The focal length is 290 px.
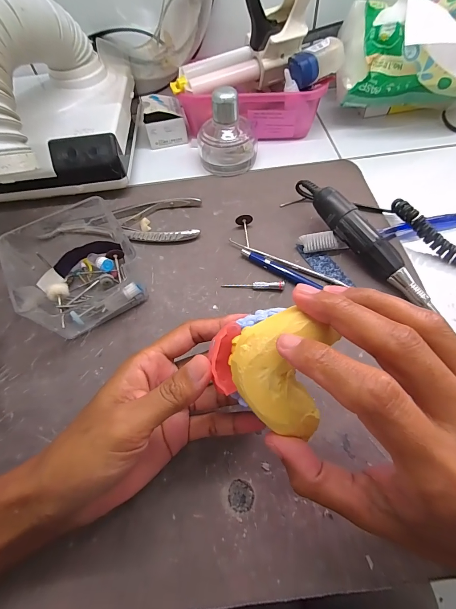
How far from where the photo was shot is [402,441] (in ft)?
0.337

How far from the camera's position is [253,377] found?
0.483 ft

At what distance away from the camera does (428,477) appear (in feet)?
0.336

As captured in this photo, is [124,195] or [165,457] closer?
[165,457]

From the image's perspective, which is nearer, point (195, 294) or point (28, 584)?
point (28, 584)

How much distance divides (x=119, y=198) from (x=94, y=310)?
0.169m

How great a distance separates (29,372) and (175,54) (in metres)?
0.405

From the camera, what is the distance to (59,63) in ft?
1.076

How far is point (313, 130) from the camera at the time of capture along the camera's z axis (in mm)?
418

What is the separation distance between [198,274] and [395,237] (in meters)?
0.207

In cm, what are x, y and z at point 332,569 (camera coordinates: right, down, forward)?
(6.2, 15.9, 17.6)

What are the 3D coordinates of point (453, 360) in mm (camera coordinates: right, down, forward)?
(95, 23, 124)

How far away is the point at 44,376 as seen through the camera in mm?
252

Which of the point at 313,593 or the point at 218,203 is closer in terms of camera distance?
the point at 313,593

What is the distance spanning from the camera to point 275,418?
148 millimetres

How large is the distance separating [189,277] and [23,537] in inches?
8.54

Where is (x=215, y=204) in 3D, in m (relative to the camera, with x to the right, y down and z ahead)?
(-0.014, -0.118, 0.348)

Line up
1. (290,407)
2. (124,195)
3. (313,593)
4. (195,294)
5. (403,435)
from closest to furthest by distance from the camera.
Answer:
1. (403,435)
2. (290,407)
3. (313,593)
4. (195,294)
5. (124,195)

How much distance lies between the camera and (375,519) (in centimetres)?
13.4

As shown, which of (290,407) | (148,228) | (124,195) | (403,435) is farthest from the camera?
(124,195)

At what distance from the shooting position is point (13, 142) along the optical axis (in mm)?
257

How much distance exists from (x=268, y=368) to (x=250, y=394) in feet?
0.053

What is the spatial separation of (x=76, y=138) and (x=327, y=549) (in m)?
0.426
